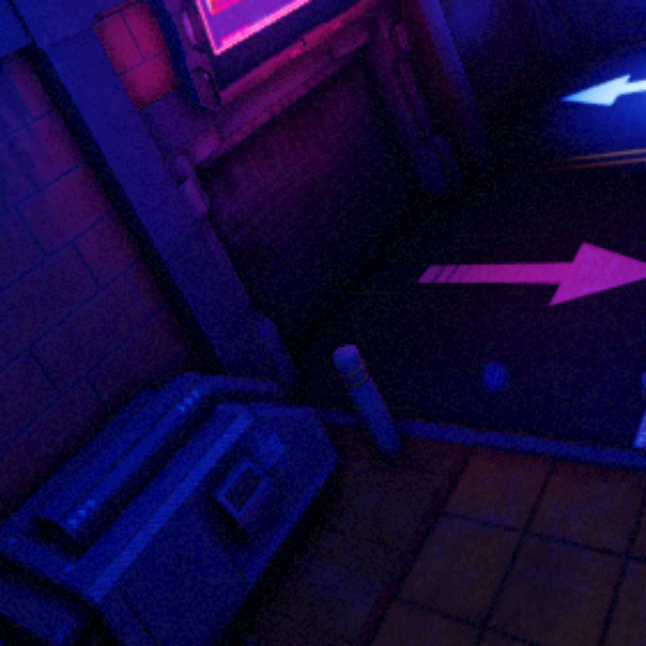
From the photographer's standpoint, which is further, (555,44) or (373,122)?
(555,44)

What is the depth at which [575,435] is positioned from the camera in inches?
239

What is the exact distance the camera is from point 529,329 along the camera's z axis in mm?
7378

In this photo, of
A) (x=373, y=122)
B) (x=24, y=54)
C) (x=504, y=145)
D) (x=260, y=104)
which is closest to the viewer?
(x=24, y=54)

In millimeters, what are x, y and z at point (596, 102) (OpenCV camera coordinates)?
(4446, -3581, 11231)

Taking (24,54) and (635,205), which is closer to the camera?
(24,54)

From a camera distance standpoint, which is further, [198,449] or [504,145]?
[504,145]

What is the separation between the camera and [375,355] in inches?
322

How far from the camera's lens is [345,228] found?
9694mm

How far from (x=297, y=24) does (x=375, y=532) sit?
503 centimetres

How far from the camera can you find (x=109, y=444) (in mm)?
5688

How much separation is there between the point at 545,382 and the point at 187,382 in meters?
3.12

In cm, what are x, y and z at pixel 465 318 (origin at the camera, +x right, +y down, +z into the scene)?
(155, -11, 801)

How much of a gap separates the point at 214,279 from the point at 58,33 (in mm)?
2562

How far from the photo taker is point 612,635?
4559 mm

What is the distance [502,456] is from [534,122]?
738 cm

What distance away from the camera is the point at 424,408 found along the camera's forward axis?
23.5ft

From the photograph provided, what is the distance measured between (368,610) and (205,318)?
2840 mm

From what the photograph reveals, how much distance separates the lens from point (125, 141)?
619 centimetres

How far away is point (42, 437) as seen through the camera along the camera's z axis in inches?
245

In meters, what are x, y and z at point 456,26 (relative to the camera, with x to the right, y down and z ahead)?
(2.26, -5.00, 11.57)

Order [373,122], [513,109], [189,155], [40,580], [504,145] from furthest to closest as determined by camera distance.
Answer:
[513,109]
[504,145]
[373,122]
[189,155]
[40,580]

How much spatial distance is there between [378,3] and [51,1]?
15.5ft
